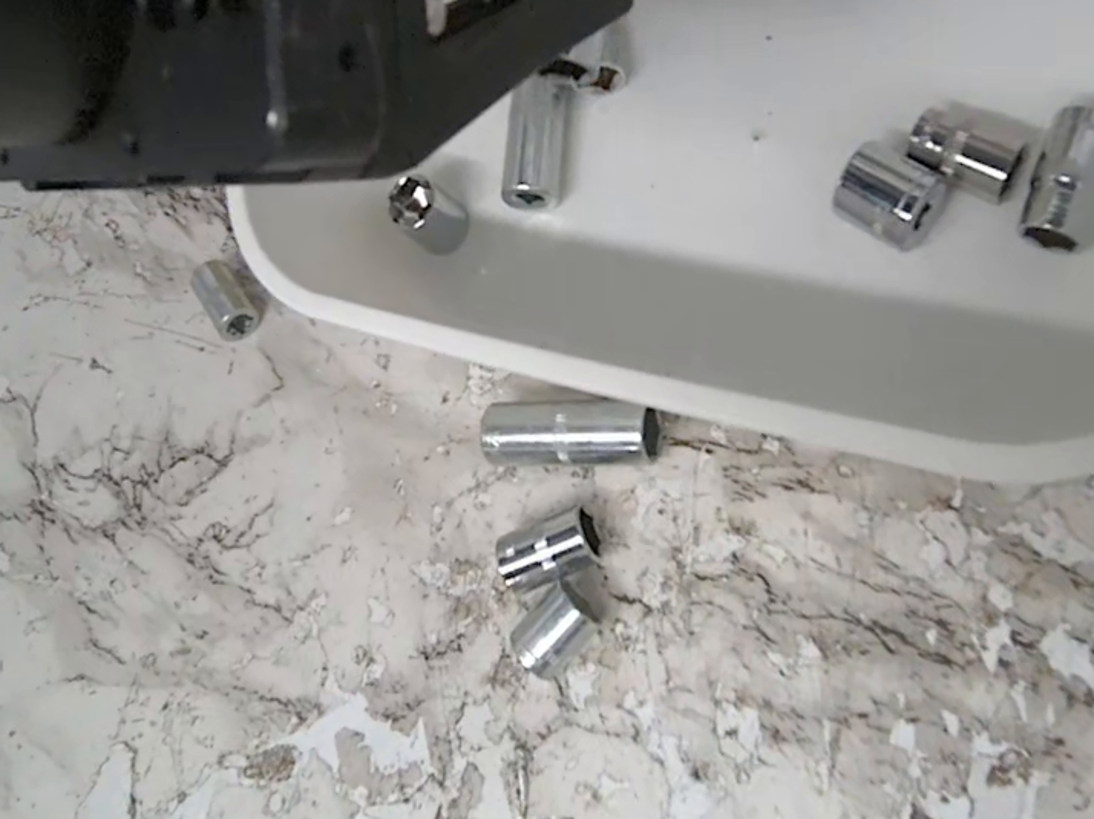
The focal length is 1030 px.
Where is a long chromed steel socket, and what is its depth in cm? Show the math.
Pixel: (540, 427)
Endpoints: (483, 432), (659, 432)
Apparent size = 659 - 483 = 176 px
Physical size ≈ 4.8 cm
Distance from the camera = focal length · physical size / apparent size = 1030 · 4.8 / 176 = 28.1 cm
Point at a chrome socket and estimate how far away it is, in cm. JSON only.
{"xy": [887, 198], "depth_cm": 25.3}
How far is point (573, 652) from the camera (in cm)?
26.6
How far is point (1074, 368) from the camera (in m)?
0.238
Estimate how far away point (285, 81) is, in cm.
10.5
